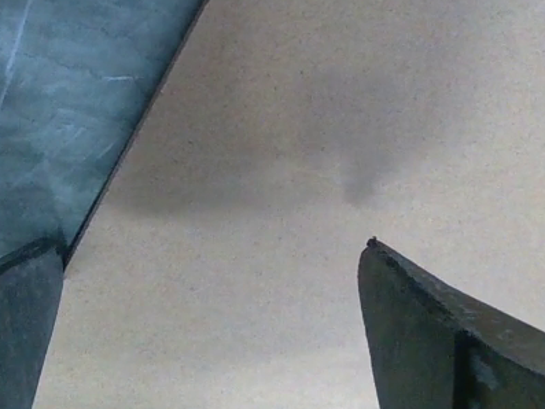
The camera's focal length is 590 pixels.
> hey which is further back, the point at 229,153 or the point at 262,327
the point at 262,327
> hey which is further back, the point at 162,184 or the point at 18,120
the point at 162,184
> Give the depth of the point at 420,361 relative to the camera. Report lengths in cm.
10.3 cm
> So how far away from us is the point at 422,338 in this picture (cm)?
10.1 cm
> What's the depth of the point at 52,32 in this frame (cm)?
11.0 cm
